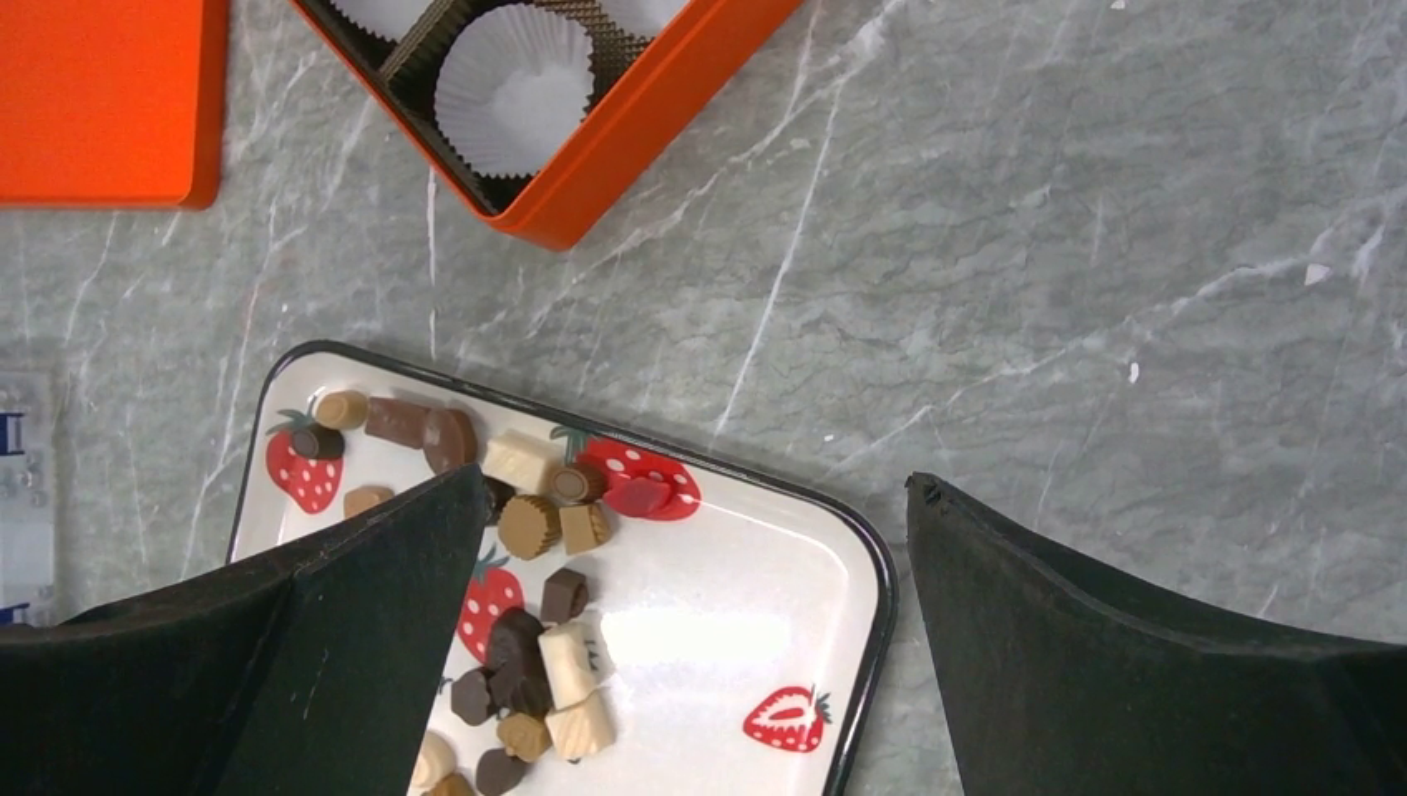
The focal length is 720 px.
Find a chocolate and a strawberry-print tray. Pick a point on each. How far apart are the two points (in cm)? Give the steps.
Chocolate: at (394, 415), depth ≈ 37.2 cm
Strawberry-print tray: at (740, 612), depth ≈ 33.8 cm
Offset in the image plane ≈ 20.1 cm
Depth offset = 37.2 - 33.8 = 3.4 cm
Straight-line distance = √(offset in the image plane² + depth offset²) = √(20.1² + 3.4²) = 20.4 cm
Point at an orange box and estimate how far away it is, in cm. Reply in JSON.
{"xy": [715, 33], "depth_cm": 30.5}
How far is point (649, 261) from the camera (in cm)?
35.3
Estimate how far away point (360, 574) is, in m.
0.100
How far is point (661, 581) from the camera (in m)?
0.349
